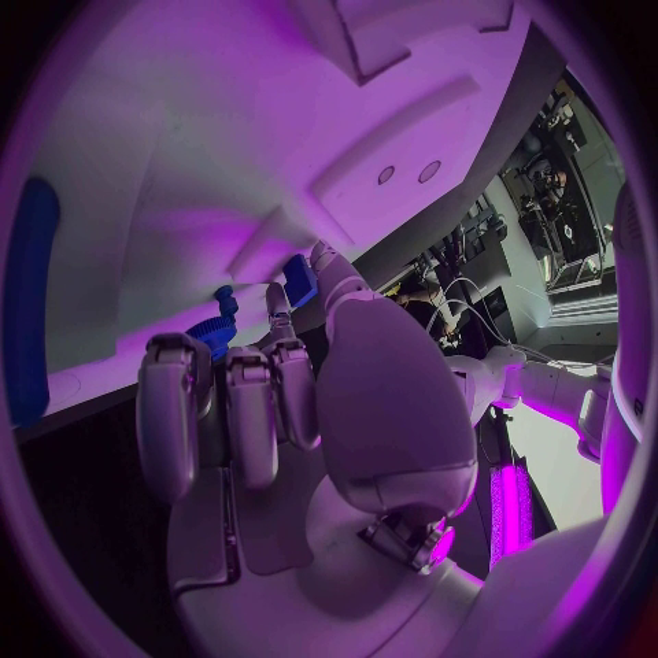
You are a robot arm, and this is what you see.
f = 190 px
the spot at pixel (310,221) depth from viewpoint = 10.8 centimeters
the spot at pixel (244,215) depth from viewpoint = 7.8 centimeters
the gear located at (213,331) depth from viewpoint = 14.4 centimeters
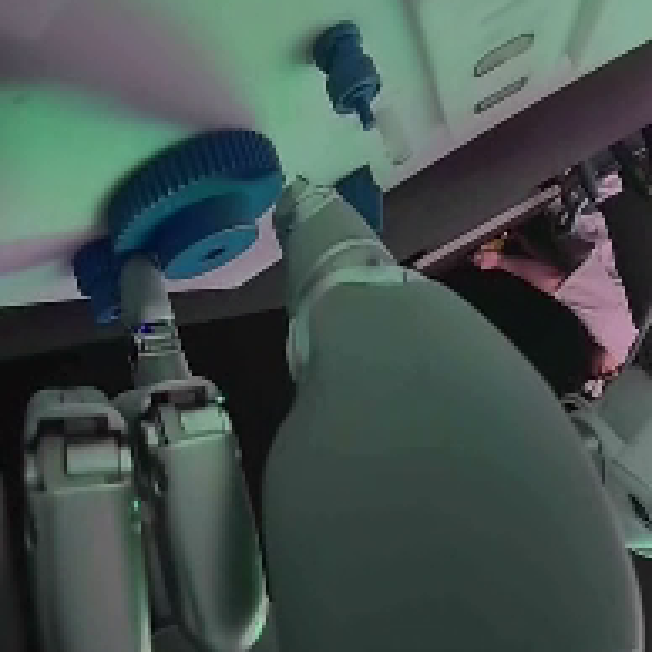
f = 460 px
the small blue peg located at (351,68) depth from viewpoint = 10.6 centimeters
the spot at pixel (146,102) depth from viewpoint = 9.5 centimeters
the spot at pixel (99,52) depth from viewpoint = 7.4 centimeters
